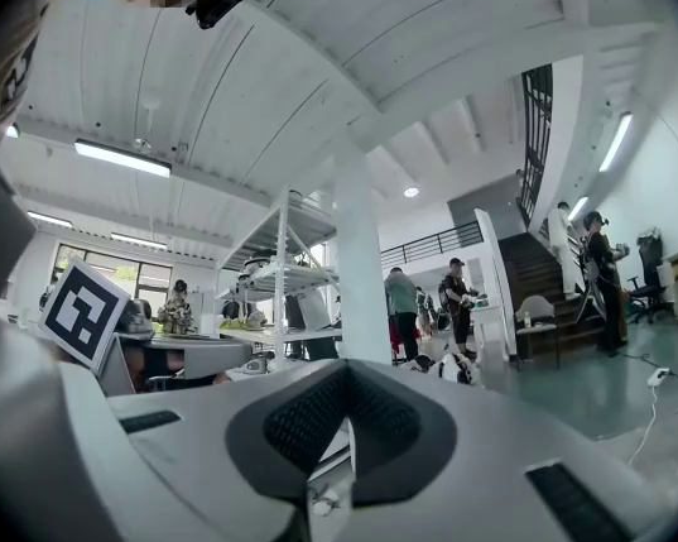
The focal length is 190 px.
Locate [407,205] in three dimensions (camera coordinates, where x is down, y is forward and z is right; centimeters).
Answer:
(-248.6, 668.8, 257.3)

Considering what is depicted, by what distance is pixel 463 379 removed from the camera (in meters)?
1.034

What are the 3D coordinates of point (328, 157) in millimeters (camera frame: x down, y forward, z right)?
(-1061, 1612, -104)

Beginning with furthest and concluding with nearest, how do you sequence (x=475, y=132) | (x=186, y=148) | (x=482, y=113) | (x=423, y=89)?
1. (x=475, y=132)
2. (x=482, y=113)
3. (x=186, y=148)
4. (x=423, y=89)

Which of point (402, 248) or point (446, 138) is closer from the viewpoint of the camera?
point (446, 138)

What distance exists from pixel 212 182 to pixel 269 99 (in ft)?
4.043

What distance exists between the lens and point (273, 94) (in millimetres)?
1125

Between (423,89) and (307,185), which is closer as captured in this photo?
(423,89)

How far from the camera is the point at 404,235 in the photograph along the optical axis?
670.2 centimetres

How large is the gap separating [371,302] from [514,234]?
5.826 meters

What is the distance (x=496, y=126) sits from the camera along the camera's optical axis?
3516 millimetres

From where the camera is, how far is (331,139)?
1.615 metres

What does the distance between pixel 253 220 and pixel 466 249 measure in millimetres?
5663

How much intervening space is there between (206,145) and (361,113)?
155.6 cm

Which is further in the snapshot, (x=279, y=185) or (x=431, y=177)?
(x=431, y=177)

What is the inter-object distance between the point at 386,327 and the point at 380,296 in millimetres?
212

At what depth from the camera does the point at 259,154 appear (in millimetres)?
1730

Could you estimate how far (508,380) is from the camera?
1.198 m

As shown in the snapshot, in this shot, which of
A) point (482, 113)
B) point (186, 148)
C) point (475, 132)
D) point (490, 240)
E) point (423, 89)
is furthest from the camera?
point (475, 132)

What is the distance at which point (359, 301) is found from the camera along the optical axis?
1125mm

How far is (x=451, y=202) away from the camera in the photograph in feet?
18.587

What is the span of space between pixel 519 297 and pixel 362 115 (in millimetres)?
2649

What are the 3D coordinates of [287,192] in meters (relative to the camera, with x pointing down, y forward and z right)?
(-0.485, 1.117, -0.327)
